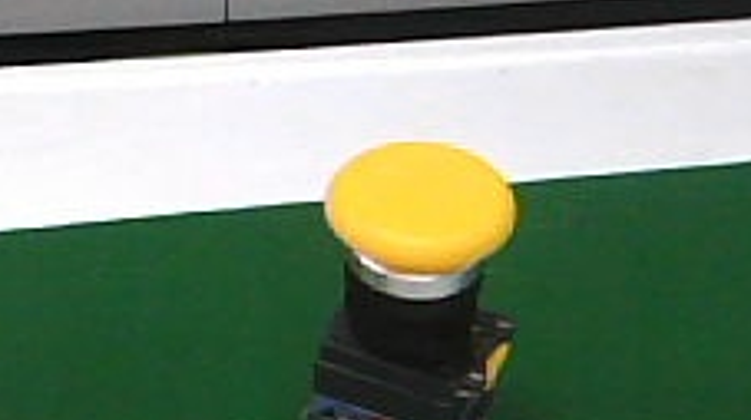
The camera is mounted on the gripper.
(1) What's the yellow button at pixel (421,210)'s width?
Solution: 0.037 metres
